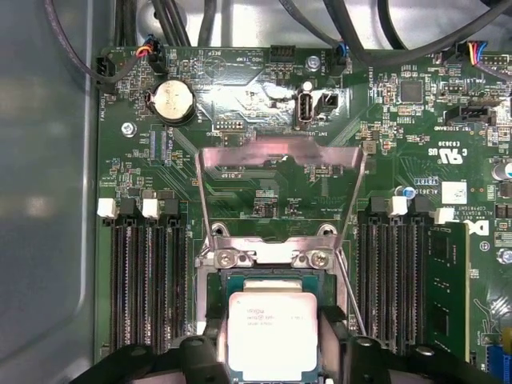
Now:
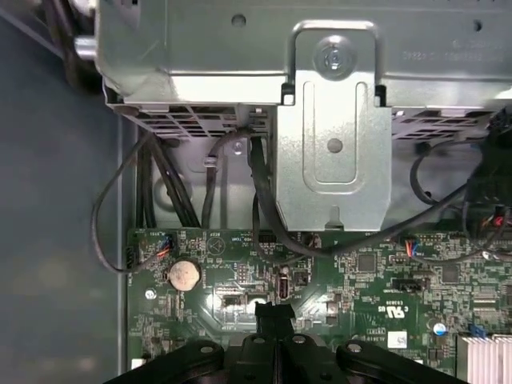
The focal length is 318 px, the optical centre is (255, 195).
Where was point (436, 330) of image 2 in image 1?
[508, 171]
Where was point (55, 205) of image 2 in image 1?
out of view
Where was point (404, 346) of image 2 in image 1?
[463, 201]
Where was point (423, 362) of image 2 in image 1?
[489, 222]
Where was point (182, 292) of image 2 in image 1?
[171, 127]
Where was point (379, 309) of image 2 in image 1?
[430, 152]
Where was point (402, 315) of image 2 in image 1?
[459, 160]
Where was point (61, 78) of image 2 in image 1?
out of view
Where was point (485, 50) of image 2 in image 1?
out of view
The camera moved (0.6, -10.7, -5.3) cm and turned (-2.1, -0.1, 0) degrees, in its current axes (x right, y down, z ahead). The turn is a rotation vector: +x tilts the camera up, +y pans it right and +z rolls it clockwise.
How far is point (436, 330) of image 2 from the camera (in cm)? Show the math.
Same point in image 1: (508, 171)
Lens distortion: small
Without the rotation = (508, 171) rotated by (2.1, 0.1, 0) degrees = (510, 159)
Shift in y = 159 - 330 = -171 px
Pixels from centre = 159 - 195 = -36 px
Depth = (focal length × move down - pixels from centre × move ahead) / shift = (318 × (-10.7) - (-36) × (-5.3)) / (-171) = (-3402.6 - 190.8) / (-171) = -3593.4 / (-171) = 21.0 cm
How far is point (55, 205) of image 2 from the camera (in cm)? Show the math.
Same point in image 1: out of view, so can't triangulate
Depth by eye ≈ 14.0 cm
